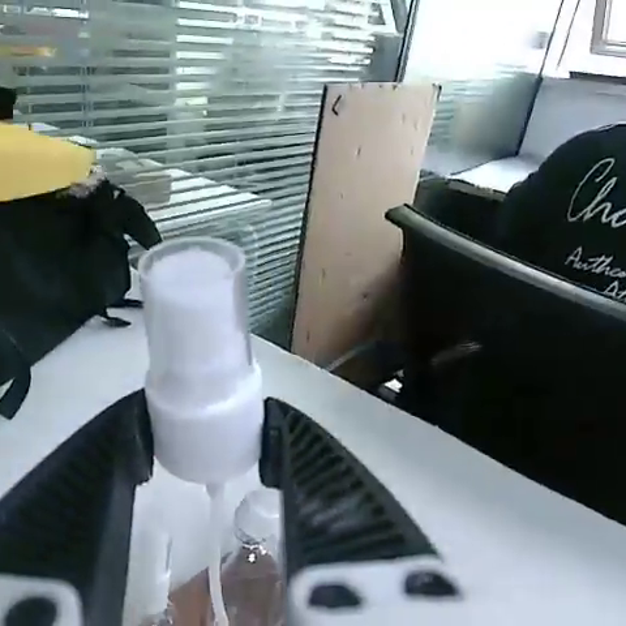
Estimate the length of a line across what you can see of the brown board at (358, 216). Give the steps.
Actual size ~ 59.6 cm
Edge pixels: (332, 361), (382, 84)
Size in pixels = sqrt((382 - 332)**2 + (361 - 84)**2) = 281 px
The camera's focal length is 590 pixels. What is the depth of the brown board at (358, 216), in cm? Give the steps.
Depth = focal length * actual size / size in pixels = 590 * 59.6 / 281 = 125.1 cm
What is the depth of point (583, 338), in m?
0.515
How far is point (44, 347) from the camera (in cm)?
62.3
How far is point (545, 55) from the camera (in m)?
1.597
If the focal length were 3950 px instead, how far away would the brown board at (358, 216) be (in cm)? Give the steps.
Depth = focal length * actual size / size in pixels = 3950 * 59.6 / 281 = 837.8 cm
